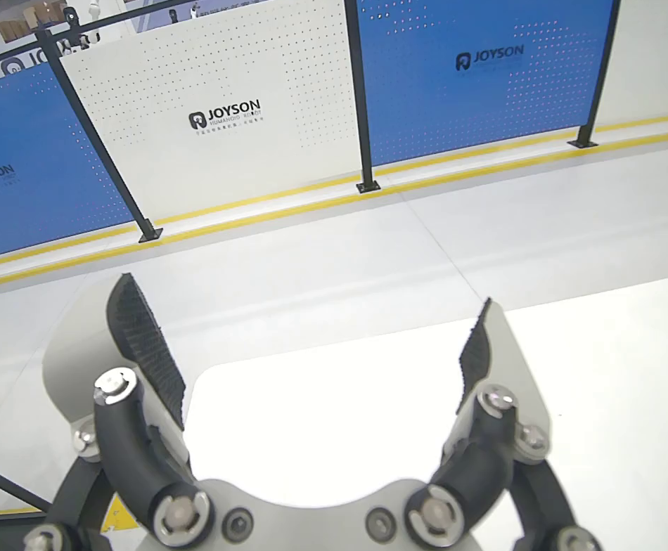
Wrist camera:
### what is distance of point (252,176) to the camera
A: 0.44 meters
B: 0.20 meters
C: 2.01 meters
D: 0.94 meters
C

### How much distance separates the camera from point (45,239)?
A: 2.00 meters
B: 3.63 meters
A

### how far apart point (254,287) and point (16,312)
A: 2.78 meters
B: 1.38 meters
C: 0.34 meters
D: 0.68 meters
B

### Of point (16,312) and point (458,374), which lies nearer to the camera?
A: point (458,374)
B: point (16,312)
A

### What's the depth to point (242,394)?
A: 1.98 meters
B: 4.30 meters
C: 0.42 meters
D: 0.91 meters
C

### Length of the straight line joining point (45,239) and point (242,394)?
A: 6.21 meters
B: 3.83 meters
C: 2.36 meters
C

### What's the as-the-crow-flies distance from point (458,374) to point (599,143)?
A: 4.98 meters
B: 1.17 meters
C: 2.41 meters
C

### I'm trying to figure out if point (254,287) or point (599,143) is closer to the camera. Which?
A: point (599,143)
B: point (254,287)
B

